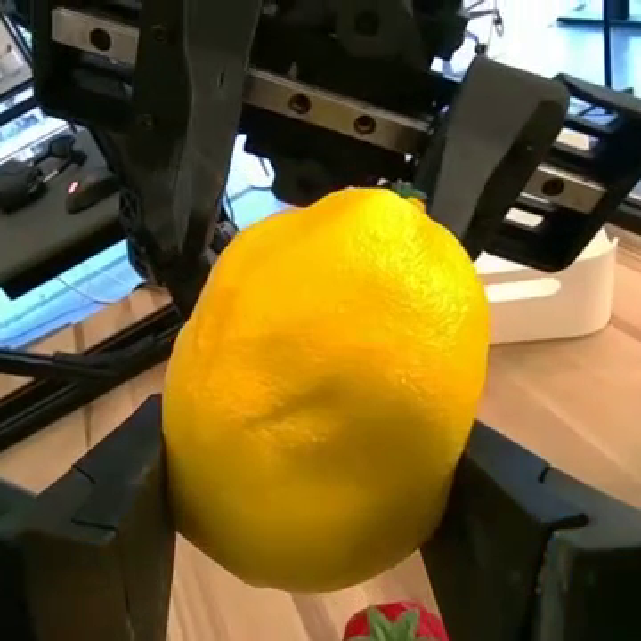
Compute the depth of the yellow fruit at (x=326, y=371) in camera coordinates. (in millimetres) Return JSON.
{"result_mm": 74}
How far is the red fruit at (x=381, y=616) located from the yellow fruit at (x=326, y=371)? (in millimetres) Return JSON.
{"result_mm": 264}
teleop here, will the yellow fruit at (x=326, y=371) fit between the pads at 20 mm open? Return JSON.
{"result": false}
